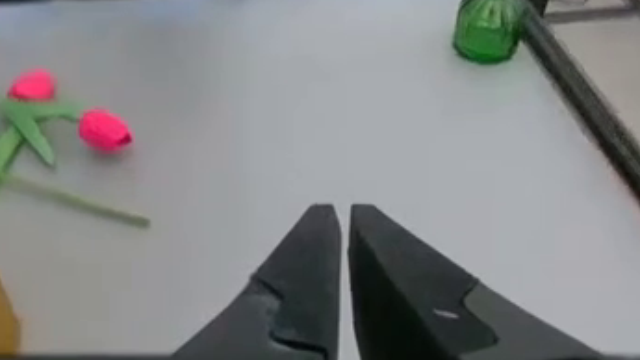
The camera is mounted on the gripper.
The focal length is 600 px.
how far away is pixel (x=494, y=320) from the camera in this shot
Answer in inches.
2.6

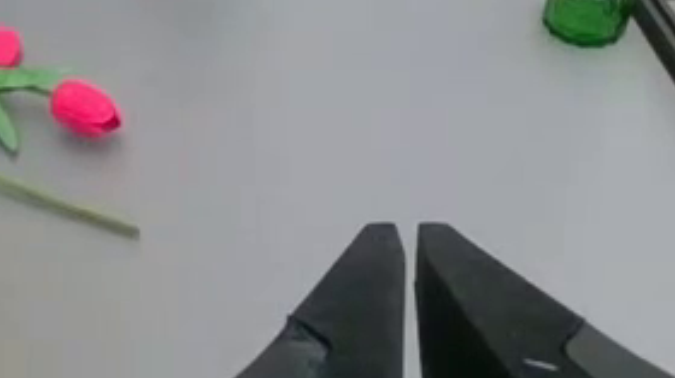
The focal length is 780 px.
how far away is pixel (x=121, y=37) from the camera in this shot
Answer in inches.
22.9

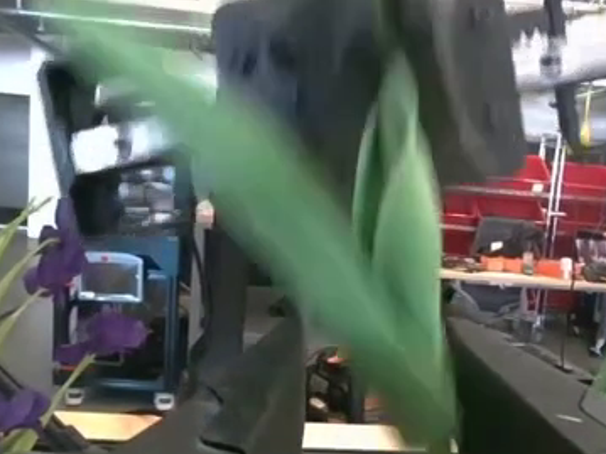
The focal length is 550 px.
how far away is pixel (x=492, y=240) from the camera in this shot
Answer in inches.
137.6

